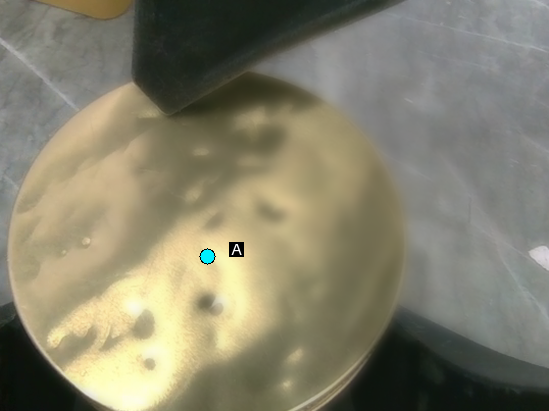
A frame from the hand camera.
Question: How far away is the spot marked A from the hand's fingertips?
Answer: 0.065 m

